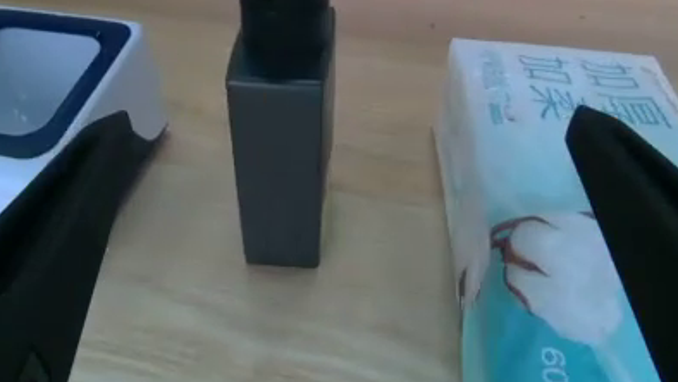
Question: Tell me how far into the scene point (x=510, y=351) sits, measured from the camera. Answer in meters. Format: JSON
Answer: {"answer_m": 0.17}

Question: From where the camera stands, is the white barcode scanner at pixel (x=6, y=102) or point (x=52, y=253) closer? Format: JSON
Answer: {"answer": "point (x=52, y=253)"}

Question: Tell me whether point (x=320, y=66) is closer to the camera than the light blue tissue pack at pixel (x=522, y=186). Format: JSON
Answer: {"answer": true}

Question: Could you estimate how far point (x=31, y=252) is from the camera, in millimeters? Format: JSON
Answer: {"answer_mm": 82}

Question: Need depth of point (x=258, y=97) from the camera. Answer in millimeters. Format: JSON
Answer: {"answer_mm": 176}

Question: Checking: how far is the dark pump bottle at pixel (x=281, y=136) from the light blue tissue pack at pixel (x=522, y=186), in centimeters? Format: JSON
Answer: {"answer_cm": 9}

